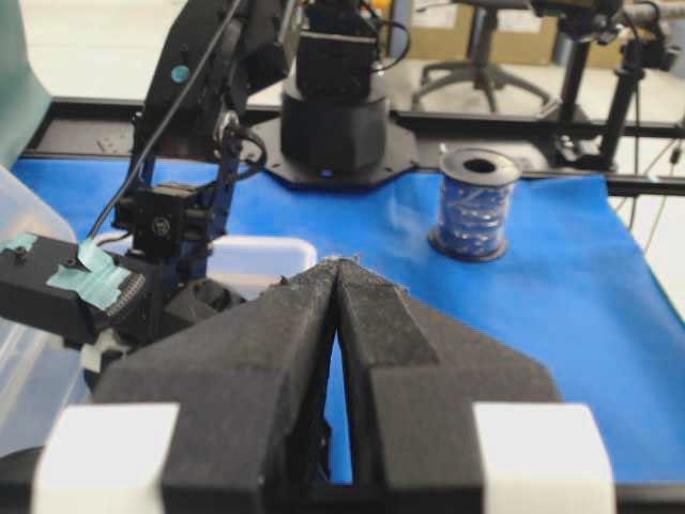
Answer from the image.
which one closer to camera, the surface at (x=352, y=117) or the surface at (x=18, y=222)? The surface at (x=18, y=222), by the look of it.
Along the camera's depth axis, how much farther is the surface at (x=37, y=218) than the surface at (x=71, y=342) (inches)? Approximately 4.8 inches.
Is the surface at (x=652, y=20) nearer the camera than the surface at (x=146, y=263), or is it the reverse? Looks like the surface at (x=146, y=263).
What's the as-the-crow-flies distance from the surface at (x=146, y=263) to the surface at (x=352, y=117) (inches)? Approximately 14.4 inches.
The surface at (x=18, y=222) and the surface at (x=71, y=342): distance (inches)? It's about 5.8 inches.
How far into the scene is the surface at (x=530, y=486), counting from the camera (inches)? Approximately 2.0 inches.
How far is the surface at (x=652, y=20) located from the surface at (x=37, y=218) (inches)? About 25.3 inches, straight-line.
